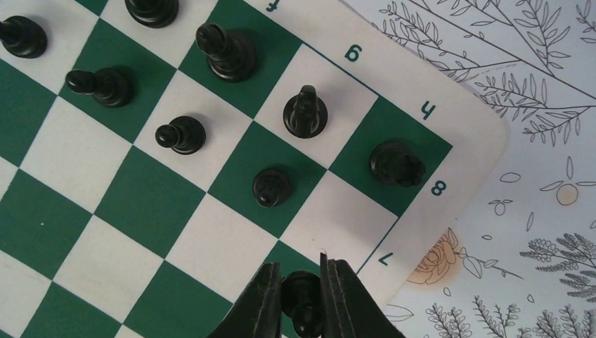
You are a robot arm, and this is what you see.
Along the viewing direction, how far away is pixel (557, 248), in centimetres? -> 13.1 cm
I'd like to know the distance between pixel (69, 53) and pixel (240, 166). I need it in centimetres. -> 8.4 cm
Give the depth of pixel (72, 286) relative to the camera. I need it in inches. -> 5.4 in
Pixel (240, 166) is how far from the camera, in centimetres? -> 12.8 cm
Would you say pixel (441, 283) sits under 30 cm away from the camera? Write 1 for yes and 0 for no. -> 1
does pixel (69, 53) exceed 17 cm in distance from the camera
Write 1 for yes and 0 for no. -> 0
